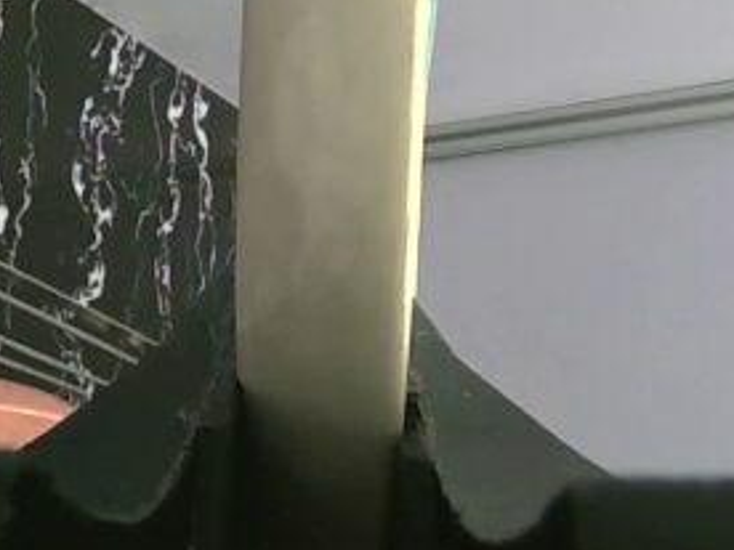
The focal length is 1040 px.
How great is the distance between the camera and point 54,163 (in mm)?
716

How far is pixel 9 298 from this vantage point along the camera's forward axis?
653mm

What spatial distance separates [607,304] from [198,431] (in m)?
0.90

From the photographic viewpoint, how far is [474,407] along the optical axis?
9.2 cm

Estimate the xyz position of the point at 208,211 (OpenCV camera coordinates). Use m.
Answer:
(-0.139, -0.057, 0.906)

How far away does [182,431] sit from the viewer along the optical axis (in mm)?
84

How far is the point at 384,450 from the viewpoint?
9.5 cm

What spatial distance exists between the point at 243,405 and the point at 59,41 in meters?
0.69

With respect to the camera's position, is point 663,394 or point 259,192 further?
point 663,394

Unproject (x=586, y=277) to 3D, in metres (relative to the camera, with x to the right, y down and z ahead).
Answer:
(0.199, 0.001, 0.960)

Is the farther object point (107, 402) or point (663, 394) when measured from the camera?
point (663, 394)

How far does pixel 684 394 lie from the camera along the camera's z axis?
0.91 m

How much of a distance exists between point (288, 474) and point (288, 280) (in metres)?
0.02

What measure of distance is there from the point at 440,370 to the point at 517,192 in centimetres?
91.6

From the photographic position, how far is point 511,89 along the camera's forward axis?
3.078 feet

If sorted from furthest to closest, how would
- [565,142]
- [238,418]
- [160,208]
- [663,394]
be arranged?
[565,142] → [663,394] → [160,208] → [238,418]

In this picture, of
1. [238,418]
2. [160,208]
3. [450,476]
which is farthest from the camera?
[160,208]

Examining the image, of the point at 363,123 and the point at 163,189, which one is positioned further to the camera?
the point at 163,189

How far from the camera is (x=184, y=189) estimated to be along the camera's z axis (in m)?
0.88

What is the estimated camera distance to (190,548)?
7.1 cm

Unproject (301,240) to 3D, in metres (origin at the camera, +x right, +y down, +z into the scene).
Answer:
(-0.006, -0.003, 0.088)

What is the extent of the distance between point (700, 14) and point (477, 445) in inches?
30.59
